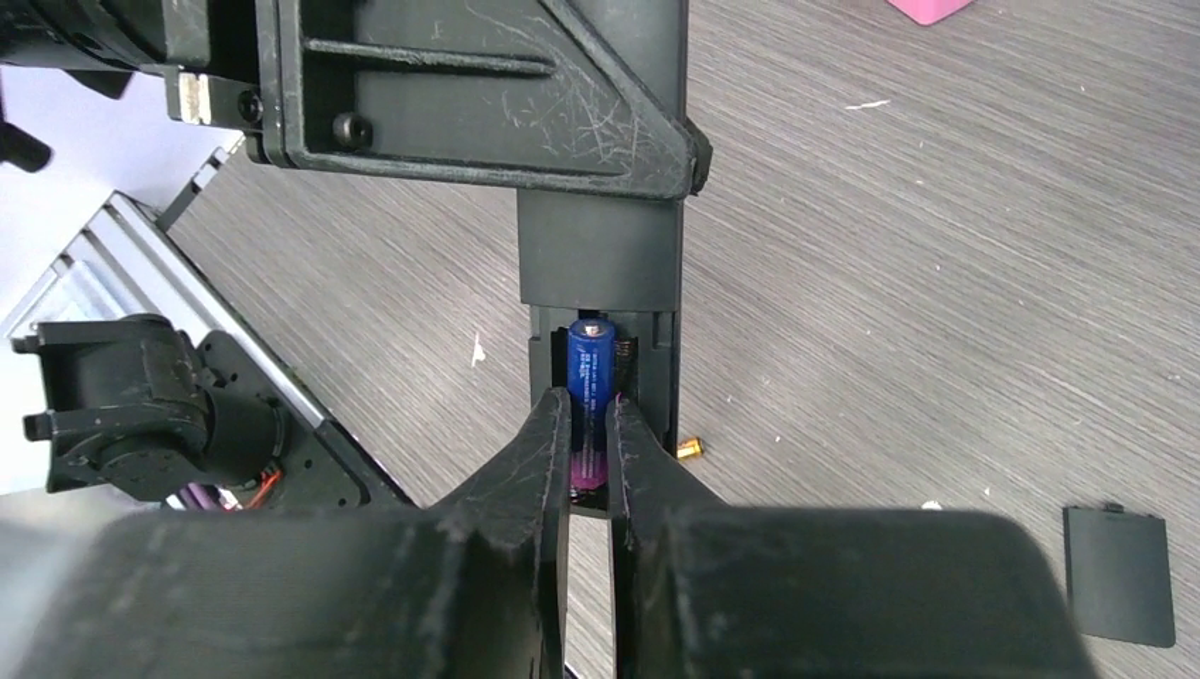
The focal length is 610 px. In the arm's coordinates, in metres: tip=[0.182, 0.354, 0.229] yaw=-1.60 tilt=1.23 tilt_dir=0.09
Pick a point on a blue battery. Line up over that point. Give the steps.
Blue battery: pixel (592, 357)
Spot straight below the gripper: (713, 489)
Gap right in the picture ≈ 0.005 m (measured in the arm's xy plane; from this camera angle, the point appears left of the landing spot)
Gap up in the picture ≈ 0.009 m
Picture right, in the arm's axes = (cos(yaw), sin(yaw)) = (cos(-1.60), sin(-1.60)) = (-0.029, -1.000)
Picture up, in the arm's axes = (-sin(yaw), cos(yaw)) = (1.000, -0.029)
Move = gap right · picture right + gap up · picture up = 0.005 · (-0.029, -1.000) + 0.009 · (1.000, -0.029) = (0.009, -0.005) m
Target = tip + move = (0.182, 0.354) + (0.009, -0.005) = (0.191, 0.349) m
Distance to move = √(0.009² + (-0.005)²) = 0.010 m
Lined up already (within 0.02 m)? 0.010 < 0.02, so yes
